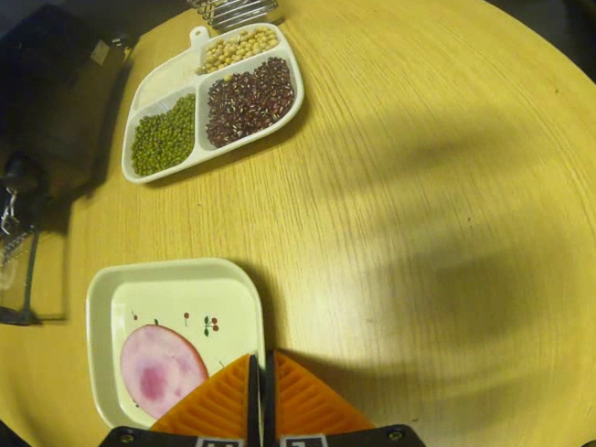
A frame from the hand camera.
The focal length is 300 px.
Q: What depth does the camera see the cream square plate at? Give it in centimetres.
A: 16.2 cm
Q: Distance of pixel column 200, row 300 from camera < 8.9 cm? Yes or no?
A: No
